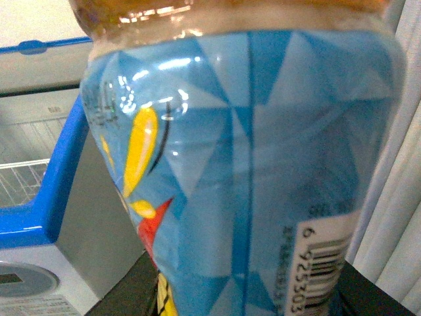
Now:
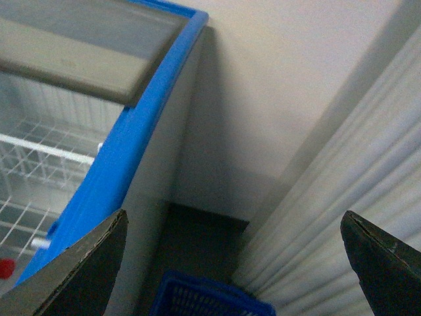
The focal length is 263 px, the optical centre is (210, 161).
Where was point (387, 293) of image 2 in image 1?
on the gripper
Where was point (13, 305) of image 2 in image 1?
on the gripper
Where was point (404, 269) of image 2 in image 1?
on the gripper
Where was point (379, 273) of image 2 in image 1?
on the gripper
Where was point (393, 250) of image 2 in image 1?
on the gripper
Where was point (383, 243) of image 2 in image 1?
on the gripper
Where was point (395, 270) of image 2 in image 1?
on the gripper
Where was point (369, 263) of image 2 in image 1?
on the gripper
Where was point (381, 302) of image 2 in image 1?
on the gripper
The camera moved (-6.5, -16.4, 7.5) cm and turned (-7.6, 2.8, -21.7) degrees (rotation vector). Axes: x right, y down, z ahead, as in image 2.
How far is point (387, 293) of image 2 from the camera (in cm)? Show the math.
In image 1: it moves with the camera, so can't triangulate
Depth ≈ 7.7 cm
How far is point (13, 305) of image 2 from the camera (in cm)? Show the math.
In image 1: it moves with the camera, so can't triangulate
Depth ≈ 5.8 cm
